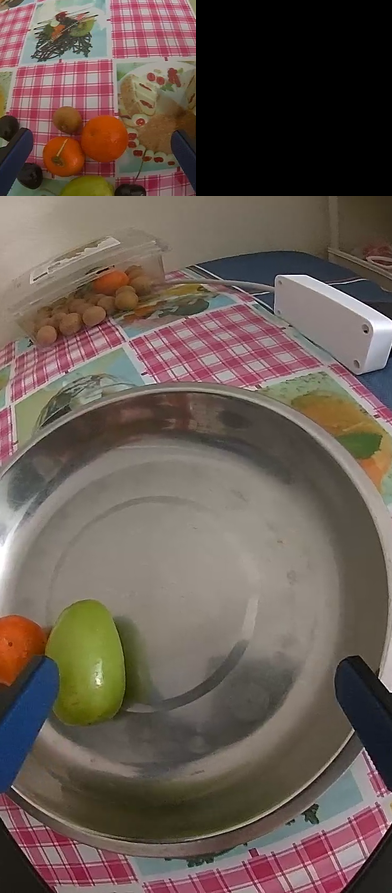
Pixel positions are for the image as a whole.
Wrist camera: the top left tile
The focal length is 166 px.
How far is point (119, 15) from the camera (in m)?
0.214
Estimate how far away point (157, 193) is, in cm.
12.3
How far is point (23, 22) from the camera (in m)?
0.234
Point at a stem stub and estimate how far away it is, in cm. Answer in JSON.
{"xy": [57, 160], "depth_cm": 11.9}
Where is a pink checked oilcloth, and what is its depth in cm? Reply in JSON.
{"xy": [152, 17], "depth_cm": 20.6}
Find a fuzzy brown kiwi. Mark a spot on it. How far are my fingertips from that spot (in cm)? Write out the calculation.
Where the fingertips would meet: pixel (100, 123), depth ≈ 13.1 cm
Fuzzy brown kiwi: pixel (67, 119), depth ≈ 14.2 cm
Ahead = object depth − fingertip depth = 14.2 − 13.1 = 1.1 cm
Right of the fingertips ≈ -2.9 cm
Down from the fingertips ≈ 0.0 cm
Total distance = √(ahead² + right² + down²) = √(1.1² + (-2.9)² + 0.0²) = 3.1 cm
